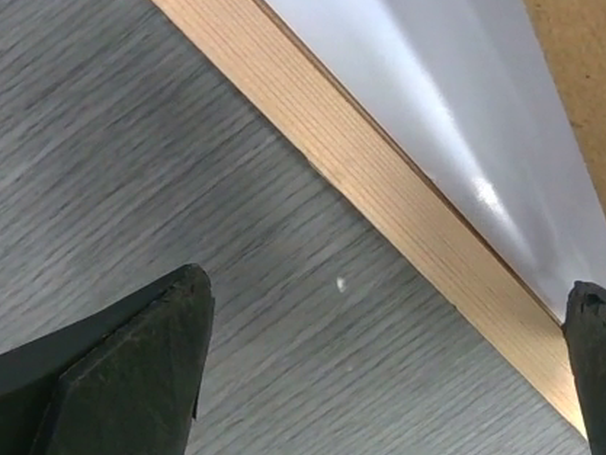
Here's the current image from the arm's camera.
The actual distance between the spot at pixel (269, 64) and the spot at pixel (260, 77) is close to 4 mm.
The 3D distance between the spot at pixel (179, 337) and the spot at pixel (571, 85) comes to 107 mm.
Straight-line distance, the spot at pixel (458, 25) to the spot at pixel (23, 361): 111 mm.
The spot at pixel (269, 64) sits 147 mm from the camera.
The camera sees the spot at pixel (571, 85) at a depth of 144 mm.
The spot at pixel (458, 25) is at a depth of 143 mm.
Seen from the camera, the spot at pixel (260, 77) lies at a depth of 148 mm.
